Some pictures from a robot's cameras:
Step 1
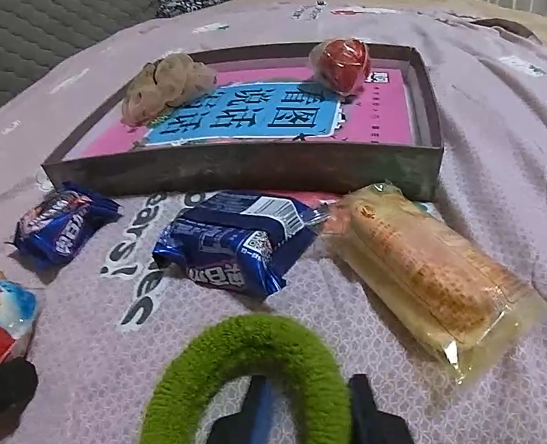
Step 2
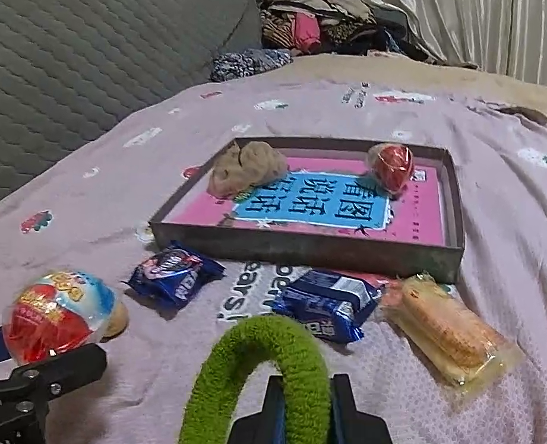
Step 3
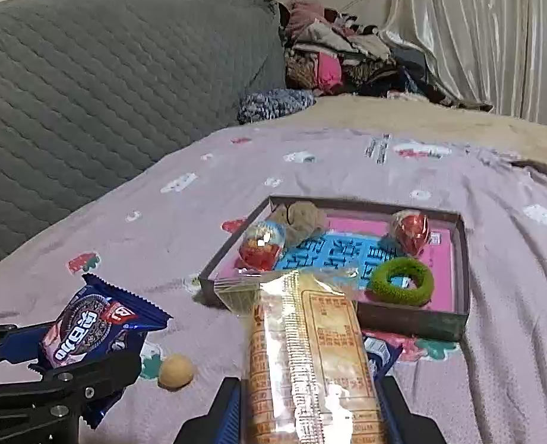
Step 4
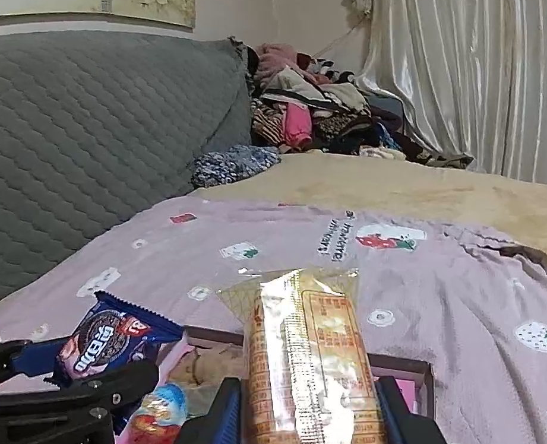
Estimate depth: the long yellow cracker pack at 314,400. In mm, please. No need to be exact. 87 mm.
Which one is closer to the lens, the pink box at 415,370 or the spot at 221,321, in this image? The pink box at 415,370.
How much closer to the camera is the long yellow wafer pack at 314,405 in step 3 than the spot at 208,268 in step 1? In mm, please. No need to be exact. 74 mm.
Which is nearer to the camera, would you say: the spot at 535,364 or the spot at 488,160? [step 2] The spot at 535,364.
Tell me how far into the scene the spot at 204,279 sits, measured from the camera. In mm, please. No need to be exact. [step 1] 166 mm.
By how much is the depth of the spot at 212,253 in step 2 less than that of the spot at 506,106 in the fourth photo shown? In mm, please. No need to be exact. 1681 mm.
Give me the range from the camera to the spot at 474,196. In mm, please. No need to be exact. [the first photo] 193 mm.
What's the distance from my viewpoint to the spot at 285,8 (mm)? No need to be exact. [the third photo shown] 1829 mm.
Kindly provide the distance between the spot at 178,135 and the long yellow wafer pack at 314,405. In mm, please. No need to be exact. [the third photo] 1123 mm.
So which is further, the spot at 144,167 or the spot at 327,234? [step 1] The spot at 144,167.
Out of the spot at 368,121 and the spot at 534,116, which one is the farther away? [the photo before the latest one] The spot at 534,116.
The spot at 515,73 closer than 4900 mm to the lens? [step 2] Yes.
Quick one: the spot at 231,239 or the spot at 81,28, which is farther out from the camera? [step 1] The spot at 81,28.
